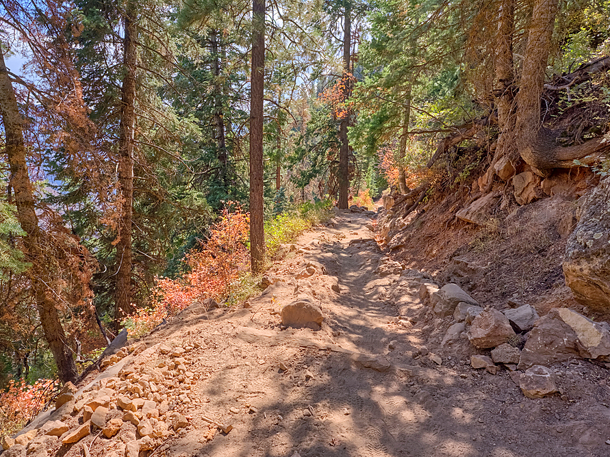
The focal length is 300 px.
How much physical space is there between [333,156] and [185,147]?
11.2 meters

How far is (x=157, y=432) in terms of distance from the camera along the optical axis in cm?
274

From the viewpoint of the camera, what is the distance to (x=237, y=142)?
10.8 metres

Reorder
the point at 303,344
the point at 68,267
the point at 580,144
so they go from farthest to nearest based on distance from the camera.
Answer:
1. the point at 68,267
2. the point at 580,144
3. the point at 303,344

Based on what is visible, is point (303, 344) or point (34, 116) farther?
point (34, 116)

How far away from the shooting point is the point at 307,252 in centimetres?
850

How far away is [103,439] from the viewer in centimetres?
272

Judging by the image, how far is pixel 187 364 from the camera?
363 cm

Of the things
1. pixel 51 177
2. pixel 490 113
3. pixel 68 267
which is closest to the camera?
pixel 68 267

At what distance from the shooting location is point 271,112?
10209mm

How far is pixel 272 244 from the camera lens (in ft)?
31.5

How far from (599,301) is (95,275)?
11.1 m

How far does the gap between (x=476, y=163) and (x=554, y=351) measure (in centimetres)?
553

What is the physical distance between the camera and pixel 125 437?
269 centimetres

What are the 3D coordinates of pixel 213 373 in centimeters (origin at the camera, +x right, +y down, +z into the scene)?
(-108, 170, 350)

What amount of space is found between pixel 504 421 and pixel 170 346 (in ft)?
12.2

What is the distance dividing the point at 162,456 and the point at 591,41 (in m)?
9.41

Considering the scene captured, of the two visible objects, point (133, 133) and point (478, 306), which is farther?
point (133, 133)

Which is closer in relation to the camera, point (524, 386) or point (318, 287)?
point (524, 386)

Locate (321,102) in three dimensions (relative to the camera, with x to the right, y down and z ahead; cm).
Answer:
(81, -651, 1560)

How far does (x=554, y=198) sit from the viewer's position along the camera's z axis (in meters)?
5.13

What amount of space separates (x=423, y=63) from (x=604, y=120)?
4.20 meters

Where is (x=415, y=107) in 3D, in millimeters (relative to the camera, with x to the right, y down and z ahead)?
(2953, -3260, 8279)
